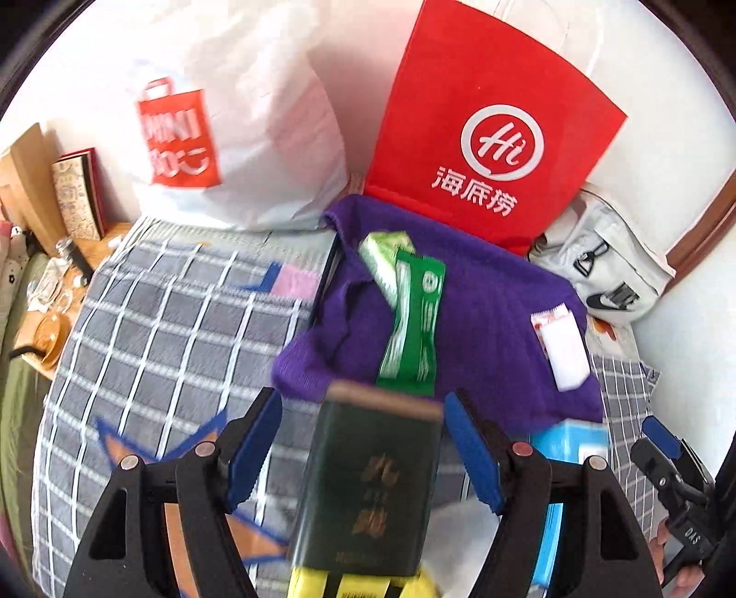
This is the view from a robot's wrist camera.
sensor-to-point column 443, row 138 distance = 219 mm.
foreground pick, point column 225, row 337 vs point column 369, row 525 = Point column 369, row 525.
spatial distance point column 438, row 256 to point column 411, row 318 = 117 mm.
